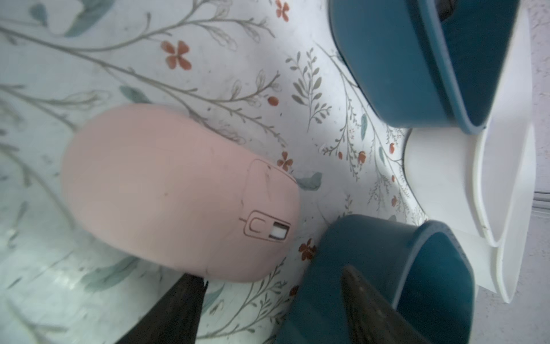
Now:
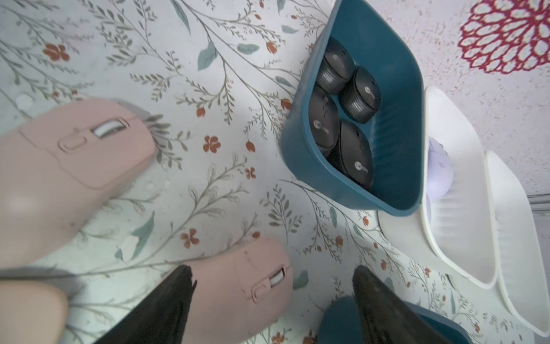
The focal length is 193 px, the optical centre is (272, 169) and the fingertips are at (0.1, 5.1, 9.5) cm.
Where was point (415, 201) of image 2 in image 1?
[483, 120]
